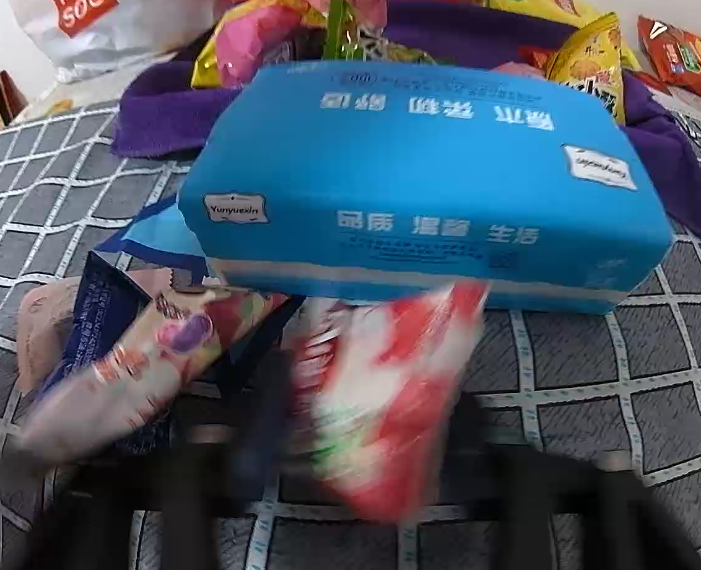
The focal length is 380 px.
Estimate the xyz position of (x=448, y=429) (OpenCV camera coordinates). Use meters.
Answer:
(0.022, 0.034, 0.083)

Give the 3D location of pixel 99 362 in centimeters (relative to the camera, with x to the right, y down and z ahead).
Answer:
(-6.8, 2.2, 8.6)

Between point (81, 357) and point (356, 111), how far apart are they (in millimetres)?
111

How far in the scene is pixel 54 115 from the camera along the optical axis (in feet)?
0.780

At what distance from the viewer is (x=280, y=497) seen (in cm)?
10.2

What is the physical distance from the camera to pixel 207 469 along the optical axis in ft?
0.226

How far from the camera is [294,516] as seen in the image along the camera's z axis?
98 mm

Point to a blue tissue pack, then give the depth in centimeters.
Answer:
[423,178], 9.7 centimeters

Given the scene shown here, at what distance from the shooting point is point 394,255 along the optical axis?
4.39 inches

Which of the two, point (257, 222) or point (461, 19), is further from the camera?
point (461, 19)

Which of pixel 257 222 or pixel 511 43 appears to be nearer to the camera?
pixel 257 222

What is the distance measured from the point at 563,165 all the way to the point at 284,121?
8.7 cm

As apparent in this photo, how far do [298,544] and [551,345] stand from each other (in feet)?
0.355

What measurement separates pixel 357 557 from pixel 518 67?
24.5 centimetres

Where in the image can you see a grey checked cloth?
(690, 432)

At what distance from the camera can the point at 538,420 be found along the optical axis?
0.364ft

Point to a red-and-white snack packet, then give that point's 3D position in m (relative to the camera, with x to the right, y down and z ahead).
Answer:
(392, 401), at (0.010, 0.027, 0.085)

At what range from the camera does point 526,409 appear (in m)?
0.114

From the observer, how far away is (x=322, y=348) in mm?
105

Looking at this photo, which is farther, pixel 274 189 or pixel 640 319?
pixel 640 319
